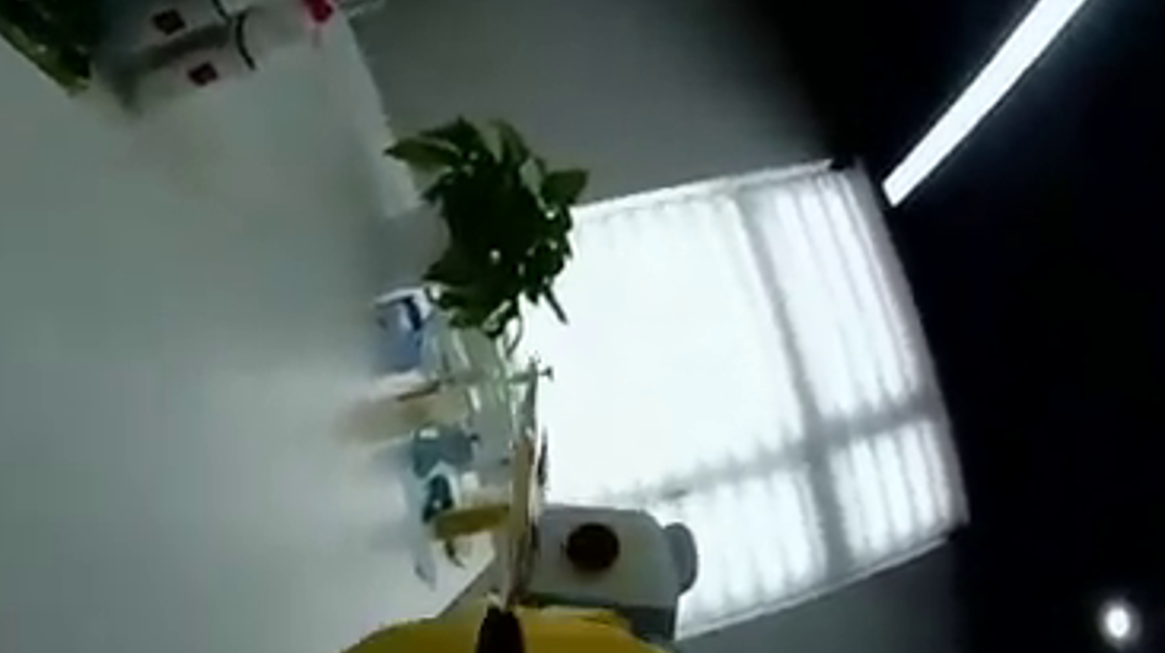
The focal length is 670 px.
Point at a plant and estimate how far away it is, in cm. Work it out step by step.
Pixel: (507, 205)
Opposite edges: (476, 124), (529, 301)
Apparent size = sqrt((529 - 476)**2 + (301 - 124)**2) = 185 px
Physical size ~ 33.0 cm
Depth = focal length * physical size / apparent size = 670 * 33.0 / 185 = 119.5 cm
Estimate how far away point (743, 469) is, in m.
2.414
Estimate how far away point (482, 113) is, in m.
2.756
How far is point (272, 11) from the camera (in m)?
0.340
